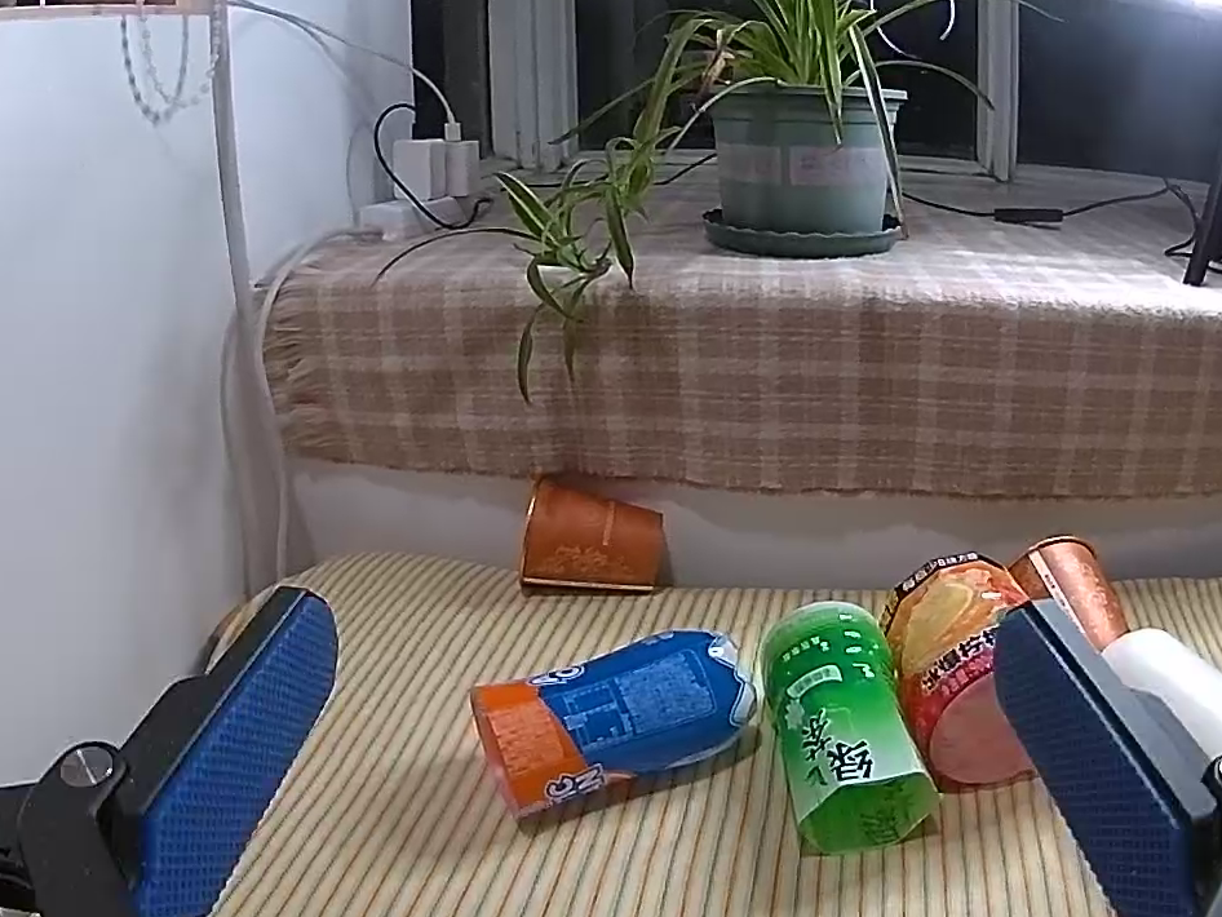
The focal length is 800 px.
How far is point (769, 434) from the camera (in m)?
0.479
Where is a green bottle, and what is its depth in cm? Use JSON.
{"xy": [859, 779], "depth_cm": 27.6}
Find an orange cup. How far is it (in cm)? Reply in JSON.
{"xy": [587, 540], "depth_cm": 47.5}
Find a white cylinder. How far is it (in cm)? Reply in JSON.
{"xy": [1154, 663], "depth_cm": 30.0}
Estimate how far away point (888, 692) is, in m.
0.322
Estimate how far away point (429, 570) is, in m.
0.518
